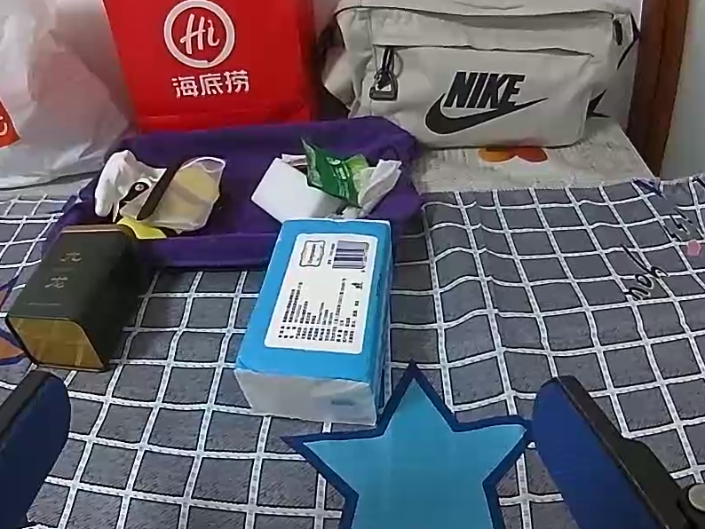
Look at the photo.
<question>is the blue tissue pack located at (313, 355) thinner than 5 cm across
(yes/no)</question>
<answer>No</answer>
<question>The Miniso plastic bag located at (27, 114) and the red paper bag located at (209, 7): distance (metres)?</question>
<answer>They're about 0.248 m apart.</answer>
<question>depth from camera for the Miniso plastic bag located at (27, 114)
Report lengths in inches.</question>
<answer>22.7 in or so.</answer>
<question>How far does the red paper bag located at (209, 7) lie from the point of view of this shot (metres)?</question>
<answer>Close to 0.574 m.</answer>
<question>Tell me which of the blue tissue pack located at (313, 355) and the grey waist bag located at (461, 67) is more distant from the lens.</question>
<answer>It would be the grey waist bag.</answer>
